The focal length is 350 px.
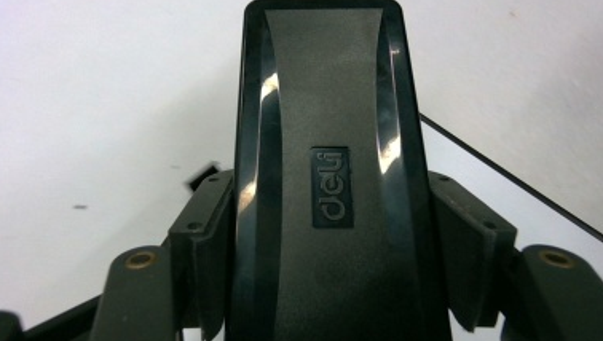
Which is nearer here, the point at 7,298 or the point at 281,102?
the point at 281,102

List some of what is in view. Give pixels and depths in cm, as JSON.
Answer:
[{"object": "black eraser block", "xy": [326, 177], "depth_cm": 8.0}]

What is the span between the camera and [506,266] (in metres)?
0.065

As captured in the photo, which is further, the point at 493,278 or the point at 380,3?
the point at 380,3

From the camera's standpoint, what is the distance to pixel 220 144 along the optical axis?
0.167 m

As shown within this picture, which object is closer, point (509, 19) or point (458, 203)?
point (458, 203)

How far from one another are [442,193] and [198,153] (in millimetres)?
118

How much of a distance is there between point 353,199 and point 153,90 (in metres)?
0.143

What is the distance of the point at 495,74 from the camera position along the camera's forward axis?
0.201m

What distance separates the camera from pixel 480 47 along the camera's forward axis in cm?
21.1

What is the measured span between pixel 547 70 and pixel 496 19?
47 mm

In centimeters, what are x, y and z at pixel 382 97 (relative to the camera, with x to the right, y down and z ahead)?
(2.0, -1.8, 8.8)

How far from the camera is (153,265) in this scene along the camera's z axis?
0.197 feet

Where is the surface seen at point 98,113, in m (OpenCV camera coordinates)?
(-0.102, -0.028, 0.171)

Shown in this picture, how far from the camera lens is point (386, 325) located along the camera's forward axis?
7.2cm

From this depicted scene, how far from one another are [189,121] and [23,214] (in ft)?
0.266

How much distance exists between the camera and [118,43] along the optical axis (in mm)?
193

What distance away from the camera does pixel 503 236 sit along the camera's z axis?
0.064 meters
